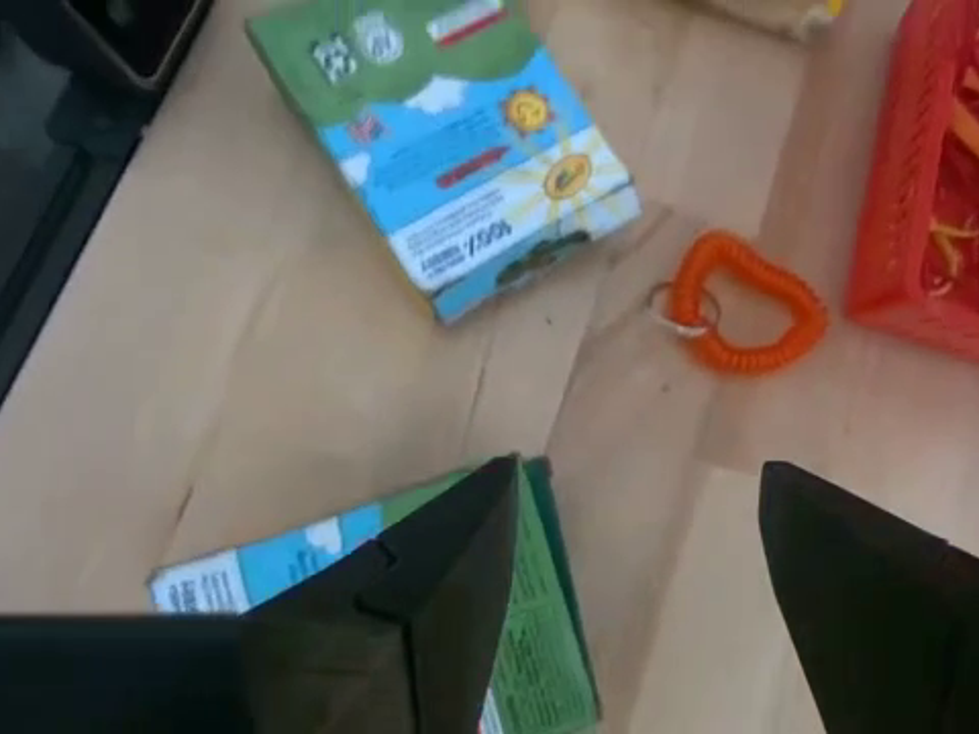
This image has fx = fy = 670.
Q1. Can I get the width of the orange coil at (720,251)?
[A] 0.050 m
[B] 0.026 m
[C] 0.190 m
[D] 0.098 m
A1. [A]

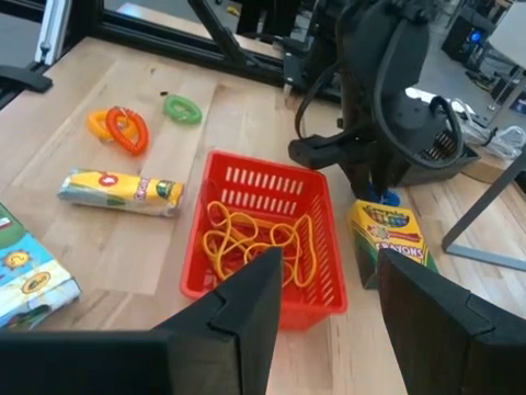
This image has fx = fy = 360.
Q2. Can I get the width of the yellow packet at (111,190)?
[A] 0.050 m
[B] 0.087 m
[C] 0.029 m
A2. [C]

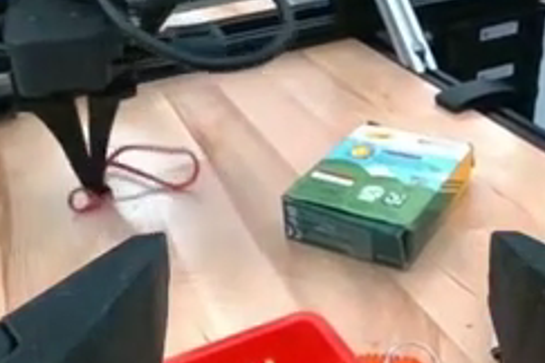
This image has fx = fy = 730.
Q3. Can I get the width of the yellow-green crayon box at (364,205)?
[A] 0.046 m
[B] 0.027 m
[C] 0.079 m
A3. [C]

